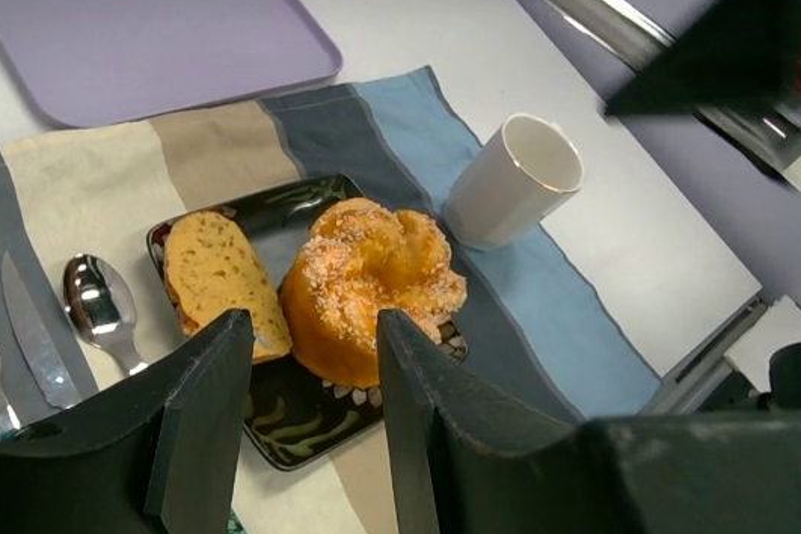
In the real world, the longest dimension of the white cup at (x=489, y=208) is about 0.124m.
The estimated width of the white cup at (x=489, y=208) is 0.077m.
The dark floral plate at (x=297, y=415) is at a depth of 0.389m.
